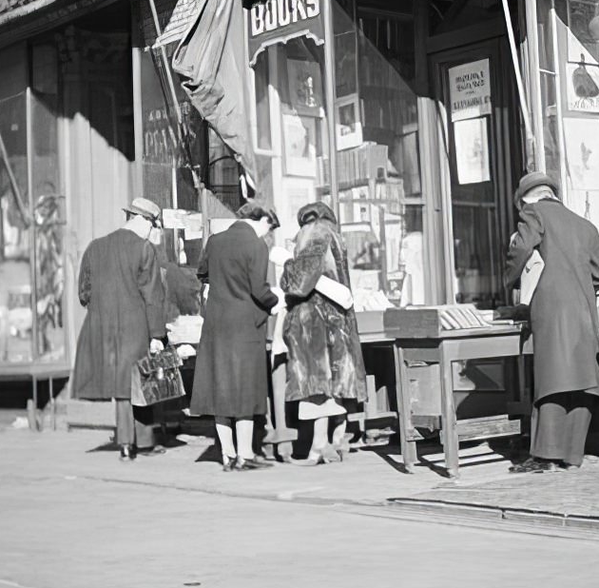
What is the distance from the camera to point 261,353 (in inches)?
437

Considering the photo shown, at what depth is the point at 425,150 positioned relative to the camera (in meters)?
13.0

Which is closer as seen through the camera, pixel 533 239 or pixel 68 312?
pixel 533 239

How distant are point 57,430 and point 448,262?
603 centimetres

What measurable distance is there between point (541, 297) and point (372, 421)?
334 cm

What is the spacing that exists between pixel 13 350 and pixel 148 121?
4303 millimetres

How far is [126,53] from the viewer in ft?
57.2

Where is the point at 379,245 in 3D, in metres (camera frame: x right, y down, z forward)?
(0.72, -0.43, 13.08)

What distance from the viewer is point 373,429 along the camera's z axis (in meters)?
12.3

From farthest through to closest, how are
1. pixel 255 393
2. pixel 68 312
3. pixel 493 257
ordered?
pixel 68 312 > pixel 493 257 > pixel 255 393

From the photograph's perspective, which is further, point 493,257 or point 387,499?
point 493,257

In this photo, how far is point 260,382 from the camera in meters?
11.0

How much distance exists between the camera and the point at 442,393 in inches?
377

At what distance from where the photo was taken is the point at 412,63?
1309 cm

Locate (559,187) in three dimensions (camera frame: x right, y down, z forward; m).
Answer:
(1.87, -0.76, 10.46)

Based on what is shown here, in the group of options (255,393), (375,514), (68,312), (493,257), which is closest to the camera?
(375,514)

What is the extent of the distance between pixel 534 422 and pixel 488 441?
1.70 m

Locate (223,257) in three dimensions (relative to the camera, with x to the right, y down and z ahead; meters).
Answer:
(-0.57, -0.28, 11.10)

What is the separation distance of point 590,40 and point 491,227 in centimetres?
262

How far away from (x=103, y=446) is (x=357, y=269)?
10.4 ft

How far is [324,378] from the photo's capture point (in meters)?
10.8

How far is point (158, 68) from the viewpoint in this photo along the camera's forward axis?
49.0 feet

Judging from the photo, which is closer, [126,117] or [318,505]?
[318,505]
